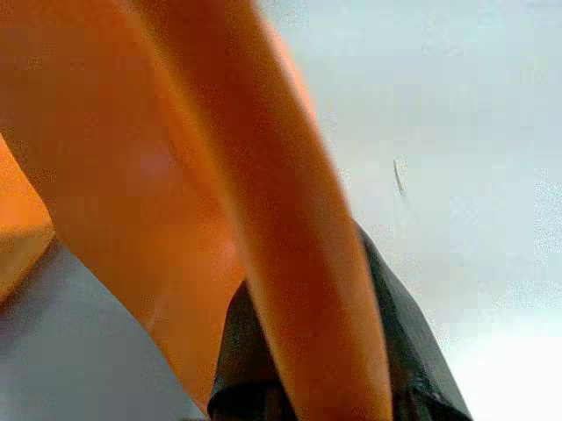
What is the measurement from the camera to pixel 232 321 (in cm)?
7.3

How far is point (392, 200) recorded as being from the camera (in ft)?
0.68

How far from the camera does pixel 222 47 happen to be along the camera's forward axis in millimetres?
106

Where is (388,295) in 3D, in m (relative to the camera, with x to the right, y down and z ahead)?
(0.021, 0.017, 0.070)

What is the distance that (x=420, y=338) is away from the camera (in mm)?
67

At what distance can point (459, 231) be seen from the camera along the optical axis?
188 mm

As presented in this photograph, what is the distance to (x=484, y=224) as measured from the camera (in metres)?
0.19

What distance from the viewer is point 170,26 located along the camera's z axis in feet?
0.34

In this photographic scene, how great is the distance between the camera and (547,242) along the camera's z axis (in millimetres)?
177

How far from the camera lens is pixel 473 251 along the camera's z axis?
7.03 inches
